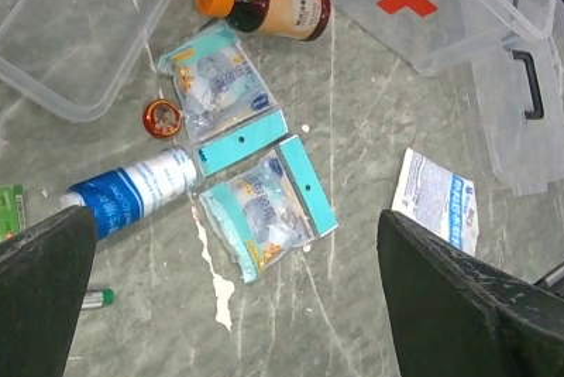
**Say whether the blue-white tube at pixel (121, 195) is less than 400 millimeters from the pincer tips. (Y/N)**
Y

